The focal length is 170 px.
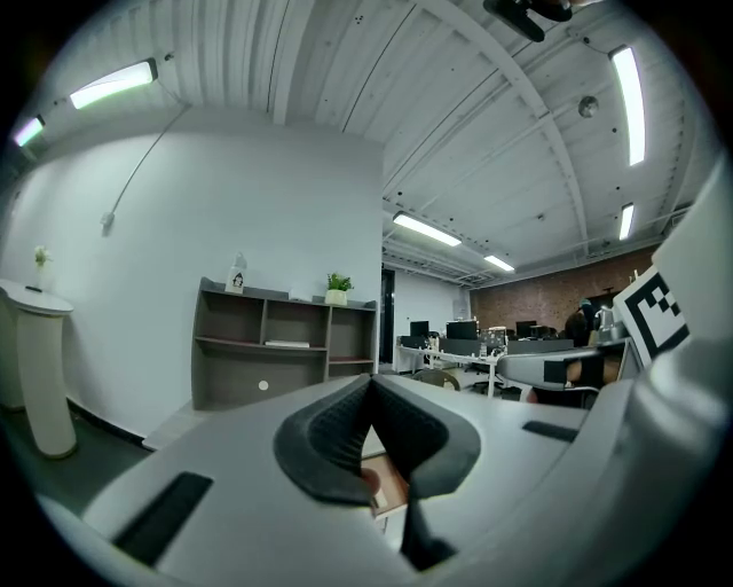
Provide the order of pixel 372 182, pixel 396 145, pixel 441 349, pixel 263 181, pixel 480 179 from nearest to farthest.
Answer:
pixel 263 181 → pixel 372 182 → pixel 396 145 → pixel 480 179 → pixel 441 349

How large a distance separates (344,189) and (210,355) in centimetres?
129.1

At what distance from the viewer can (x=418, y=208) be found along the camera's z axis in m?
2.331

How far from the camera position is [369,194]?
121.8cm

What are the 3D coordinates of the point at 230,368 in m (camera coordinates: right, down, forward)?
(-0.658, 0.367, 0.670)

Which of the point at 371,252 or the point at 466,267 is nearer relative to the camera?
the point at 371,252

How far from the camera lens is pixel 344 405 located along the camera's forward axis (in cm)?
7.9

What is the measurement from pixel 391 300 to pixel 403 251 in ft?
4.444

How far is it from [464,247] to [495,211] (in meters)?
0.917

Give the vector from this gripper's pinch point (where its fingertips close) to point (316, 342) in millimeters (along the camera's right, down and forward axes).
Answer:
(-276, 210, 771)

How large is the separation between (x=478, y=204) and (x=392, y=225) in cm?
134.3

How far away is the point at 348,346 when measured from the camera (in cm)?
95.5

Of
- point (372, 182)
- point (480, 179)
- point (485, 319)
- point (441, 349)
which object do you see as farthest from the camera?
point (485, 319)

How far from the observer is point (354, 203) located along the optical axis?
3.740 ft

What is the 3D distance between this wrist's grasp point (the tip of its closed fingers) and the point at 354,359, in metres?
0.820

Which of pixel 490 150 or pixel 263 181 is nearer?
pixel 263 181

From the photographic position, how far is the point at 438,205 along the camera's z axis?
224.9cm

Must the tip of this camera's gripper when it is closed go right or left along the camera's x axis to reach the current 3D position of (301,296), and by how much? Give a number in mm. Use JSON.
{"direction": "left", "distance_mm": 318}

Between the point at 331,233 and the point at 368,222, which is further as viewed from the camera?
the point at 368,222

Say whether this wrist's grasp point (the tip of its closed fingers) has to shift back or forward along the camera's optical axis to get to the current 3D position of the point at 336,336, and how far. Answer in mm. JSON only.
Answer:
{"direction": "forward", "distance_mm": 822}

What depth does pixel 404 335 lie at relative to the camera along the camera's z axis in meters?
4.171

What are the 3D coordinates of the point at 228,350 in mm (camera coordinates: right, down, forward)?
(-666, 277, 680)

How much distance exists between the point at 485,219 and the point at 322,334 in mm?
3000

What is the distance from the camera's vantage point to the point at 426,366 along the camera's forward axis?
3855 mm

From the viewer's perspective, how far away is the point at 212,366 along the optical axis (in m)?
0.630

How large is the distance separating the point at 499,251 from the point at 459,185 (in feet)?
7.968

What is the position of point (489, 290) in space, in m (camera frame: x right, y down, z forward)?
(3.864, -0.066, 4.805)
